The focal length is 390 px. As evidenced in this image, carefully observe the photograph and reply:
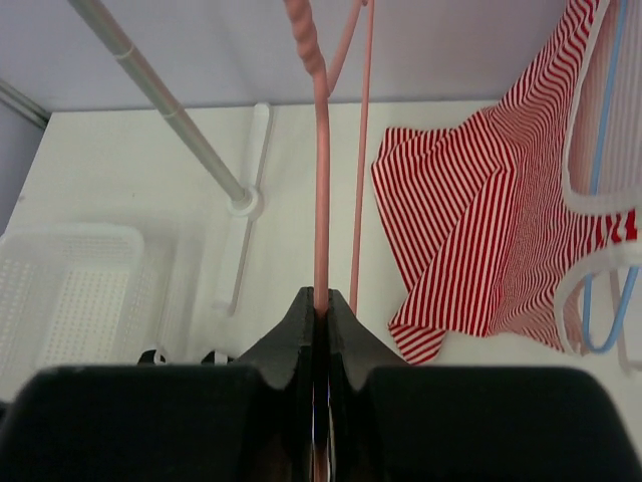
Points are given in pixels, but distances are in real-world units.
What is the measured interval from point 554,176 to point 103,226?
58.1 cm

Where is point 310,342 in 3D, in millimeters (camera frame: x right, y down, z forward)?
(-3, 23, 92)

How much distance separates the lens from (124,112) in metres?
0.779

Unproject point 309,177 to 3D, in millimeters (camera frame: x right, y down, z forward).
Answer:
(-26, -111, 644)

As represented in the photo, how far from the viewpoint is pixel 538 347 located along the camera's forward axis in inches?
19.49

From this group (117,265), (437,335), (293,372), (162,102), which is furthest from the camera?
(117,265)

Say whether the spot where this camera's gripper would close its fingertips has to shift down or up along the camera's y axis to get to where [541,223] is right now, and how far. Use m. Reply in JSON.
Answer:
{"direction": "up", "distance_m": 0.041}

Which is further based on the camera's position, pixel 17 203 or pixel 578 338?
pixel 17 203

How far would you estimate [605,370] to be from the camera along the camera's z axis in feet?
1.549

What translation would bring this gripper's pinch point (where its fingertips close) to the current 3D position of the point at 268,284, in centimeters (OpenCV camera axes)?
(-8.4, 4.0, 44.9)

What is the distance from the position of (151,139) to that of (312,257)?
407mm

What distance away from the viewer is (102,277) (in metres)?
0.657

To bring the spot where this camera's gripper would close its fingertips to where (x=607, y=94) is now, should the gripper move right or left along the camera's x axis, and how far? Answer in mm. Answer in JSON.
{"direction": "right", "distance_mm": 202}

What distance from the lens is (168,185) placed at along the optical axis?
699 mm

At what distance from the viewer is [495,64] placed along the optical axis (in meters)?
0.556

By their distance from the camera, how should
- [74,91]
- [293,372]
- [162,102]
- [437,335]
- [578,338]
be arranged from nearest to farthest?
[293,372] → [578,338] → [162,102] → [437,335] → [74,91]

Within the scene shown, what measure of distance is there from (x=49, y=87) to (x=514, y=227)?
85.7cm

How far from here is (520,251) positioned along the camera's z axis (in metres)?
0.433

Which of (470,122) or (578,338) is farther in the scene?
(470,122)

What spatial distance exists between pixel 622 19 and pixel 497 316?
12.52 inches

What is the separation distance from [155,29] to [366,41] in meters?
0.310

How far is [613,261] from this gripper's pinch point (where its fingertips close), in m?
0.173

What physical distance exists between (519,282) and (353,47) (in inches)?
15.46

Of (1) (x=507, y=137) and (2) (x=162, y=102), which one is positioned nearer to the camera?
(2) (x=162, y=102)

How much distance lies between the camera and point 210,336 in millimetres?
590

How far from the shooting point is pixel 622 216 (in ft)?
0.694

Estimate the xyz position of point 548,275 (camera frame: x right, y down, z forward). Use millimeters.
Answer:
(181, 25, 317)
